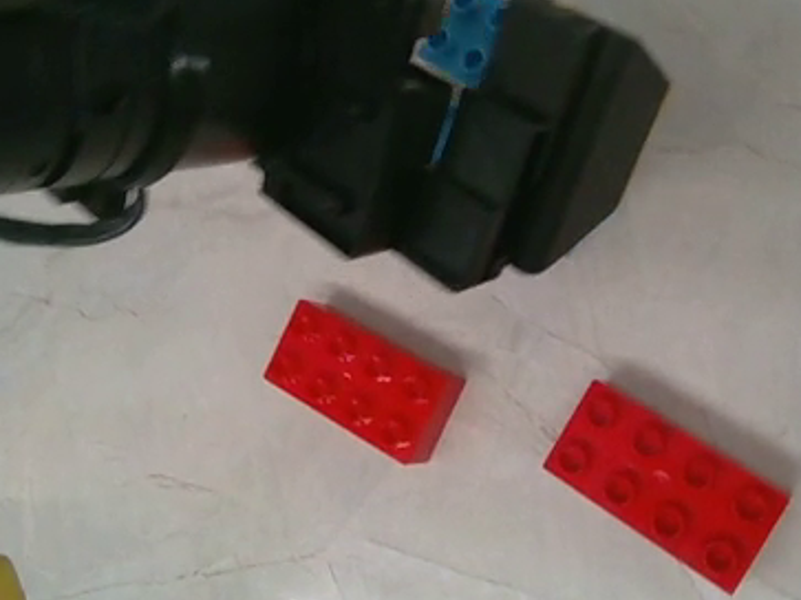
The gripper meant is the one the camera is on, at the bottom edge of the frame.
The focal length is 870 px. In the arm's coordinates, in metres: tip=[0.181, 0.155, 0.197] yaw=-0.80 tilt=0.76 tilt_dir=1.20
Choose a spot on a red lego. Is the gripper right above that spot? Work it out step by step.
Red lego: at (649, 473)
Spot straight below the gripper: (670, 509)
Offset right in the picture ≈ -0.005 m
Offset up in the picture ≈ 0.011 m
Picture right, in the arm's axes = (cos(yaw), sin(yaw)) = (cos(-0.80), sin(-0.80)) = (0.697, -0.717)
Picture up, in the arm's axes = (-sin(yaw), cos(yaw)) = (0.717, 0.697)
Move = offset right * picture right + offset up * picture up = -0.005 * (0.697, -0.717) + 0.011 * (0.717, 0.697) = (0.004, 0.011) m
New position = tip + move = (0.181, 0.155) + (0.004, 0.011) = (0.185, 0.166) m
Distance to move = sqrt(0.004^2 + 0.011^2) = 0.012 m
Lined up (within 0.02 m)? 0.012 < 0.02, so yes
